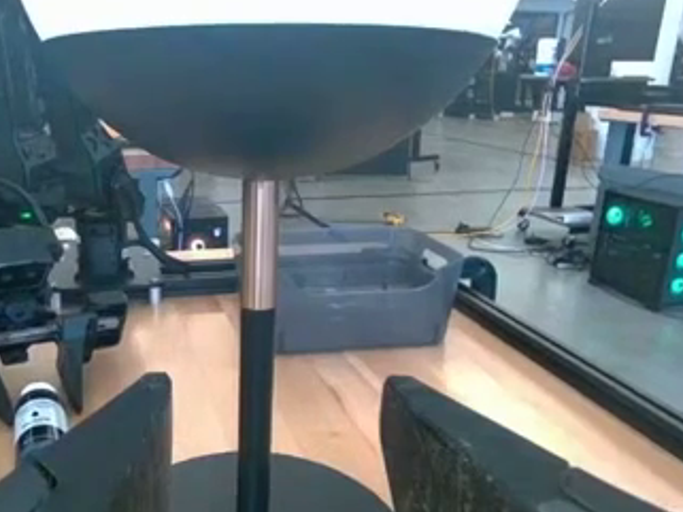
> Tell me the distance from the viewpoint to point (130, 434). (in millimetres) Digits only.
78
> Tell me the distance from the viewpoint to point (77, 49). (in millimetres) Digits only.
219
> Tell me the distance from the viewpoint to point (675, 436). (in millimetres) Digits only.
510
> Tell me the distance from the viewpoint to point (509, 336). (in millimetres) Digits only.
687
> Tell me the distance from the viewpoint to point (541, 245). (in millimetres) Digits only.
4421
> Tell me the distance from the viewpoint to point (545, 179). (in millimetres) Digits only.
4980
